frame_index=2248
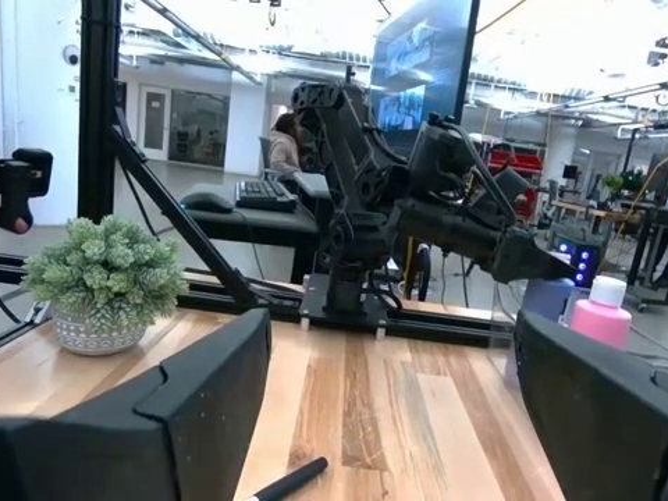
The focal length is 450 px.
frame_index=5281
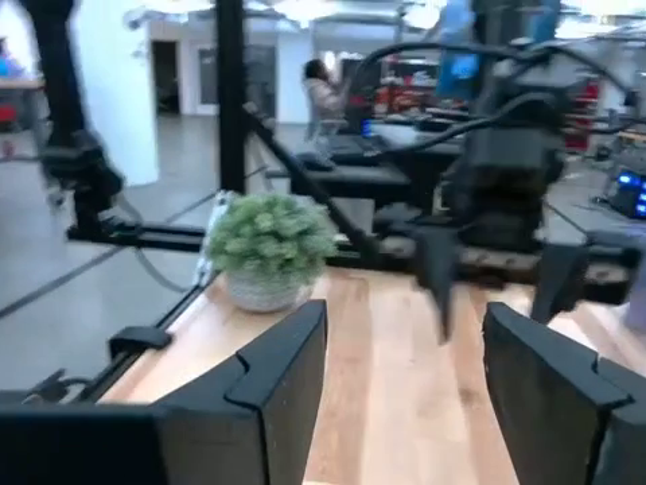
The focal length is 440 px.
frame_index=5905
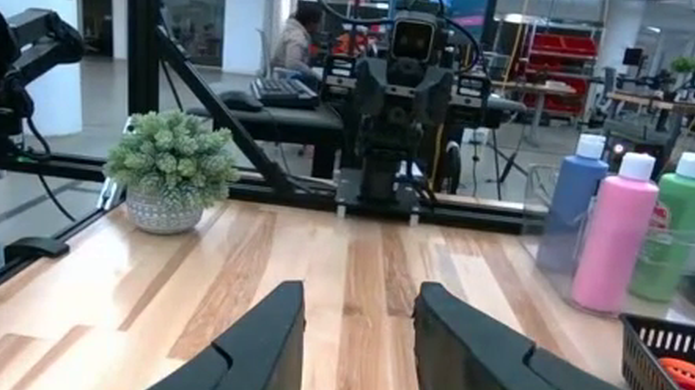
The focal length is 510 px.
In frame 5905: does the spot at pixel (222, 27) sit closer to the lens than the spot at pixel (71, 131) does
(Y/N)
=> N
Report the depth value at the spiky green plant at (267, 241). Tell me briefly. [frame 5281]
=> I'd estimate 1.6 ft.
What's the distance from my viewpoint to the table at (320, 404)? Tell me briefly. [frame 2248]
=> About 1.5 ft.
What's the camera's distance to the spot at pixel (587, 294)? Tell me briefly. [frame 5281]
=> That's 1.0 ft.
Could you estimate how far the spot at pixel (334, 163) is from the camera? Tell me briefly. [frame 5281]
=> Its depth is about 3.7 ft.
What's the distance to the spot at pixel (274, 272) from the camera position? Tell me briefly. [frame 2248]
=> It's 3.5 ft away.
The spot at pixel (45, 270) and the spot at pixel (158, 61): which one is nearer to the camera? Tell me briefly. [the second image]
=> The spot at pixel (45, 270), by the look of it.
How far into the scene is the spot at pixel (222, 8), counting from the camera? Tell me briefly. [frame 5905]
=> Approximately 14.4 ft.
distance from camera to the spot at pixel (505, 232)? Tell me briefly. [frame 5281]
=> About 1.0 ft.
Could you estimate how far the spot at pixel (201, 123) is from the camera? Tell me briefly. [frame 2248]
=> The camera is 15.5 ft from the spot at pixel (201, 123).
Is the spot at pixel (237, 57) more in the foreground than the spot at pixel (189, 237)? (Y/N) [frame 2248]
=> N
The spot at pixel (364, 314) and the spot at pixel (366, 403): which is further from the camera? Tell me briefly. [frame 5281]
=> The spot at pixel (364, 314).
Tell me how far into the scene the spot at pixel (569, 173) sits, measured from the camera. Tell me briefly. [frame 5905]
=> Estimated at 2.0 ft.
